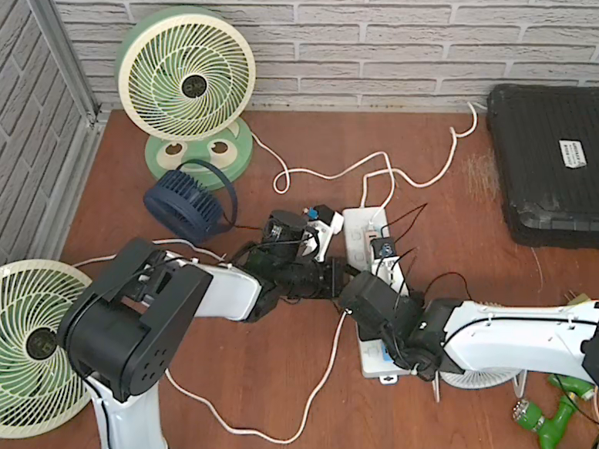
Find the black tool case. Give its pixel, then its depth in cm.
(574, 172), 104.3 cm
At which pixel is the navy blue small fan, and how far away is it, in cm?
(183, 207), 92.3 cm
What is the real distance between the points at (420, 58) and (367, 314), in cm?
63.7
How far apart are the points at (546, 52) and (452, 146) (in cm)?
28.4
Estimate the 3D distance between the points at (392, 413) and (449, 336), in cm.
29.1
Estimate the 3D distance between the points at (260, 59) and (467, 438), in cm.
79.0
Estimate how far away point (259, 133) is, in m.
1.179
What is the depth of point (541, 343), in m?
0.529
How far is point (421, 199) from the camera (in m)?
1.080
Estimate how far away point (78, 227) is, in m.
1.040
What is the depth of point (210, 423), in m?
0.823
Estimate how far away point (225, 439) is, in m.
0.807
